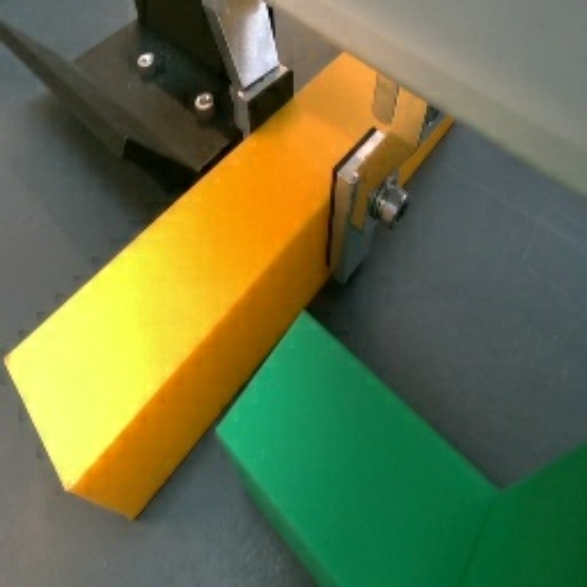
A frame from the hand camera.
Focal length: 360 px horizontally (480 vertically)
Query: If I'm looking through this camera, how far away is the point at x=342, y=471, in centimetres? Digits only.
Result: 7
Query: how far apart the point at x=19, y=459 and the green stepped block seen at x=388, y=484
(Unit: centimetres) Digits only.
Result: 12
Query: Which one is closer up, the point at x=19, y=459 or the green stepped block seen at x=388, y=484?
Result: green stepped block seen at x=388, y=484
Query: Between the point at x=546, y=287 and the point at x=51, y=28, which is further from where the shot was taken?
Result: point at x=51, y=28
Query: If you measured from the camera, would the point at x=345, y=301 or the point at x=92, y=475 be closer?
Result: point at x=92, y=475
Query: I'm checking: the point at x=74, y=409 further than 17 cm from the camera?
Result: No.
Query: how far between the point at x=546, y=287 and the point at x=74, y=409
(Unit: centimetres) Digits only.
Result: 17
